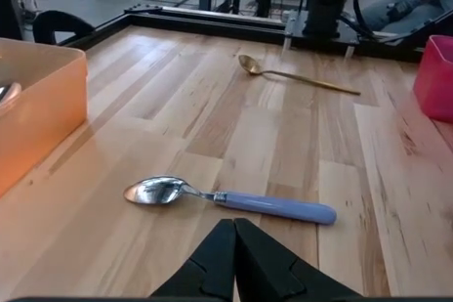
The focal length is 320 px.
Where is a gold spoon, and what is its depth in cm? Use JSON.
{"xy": [249, 64], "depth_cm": 45.8}
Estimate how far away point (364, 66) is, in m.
0.51
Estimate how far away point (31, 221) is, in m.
0.23
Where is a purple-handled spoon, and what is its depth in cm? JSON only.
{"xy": [158, 190], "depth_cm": 25.3}
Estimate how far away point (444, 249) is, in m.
0.23
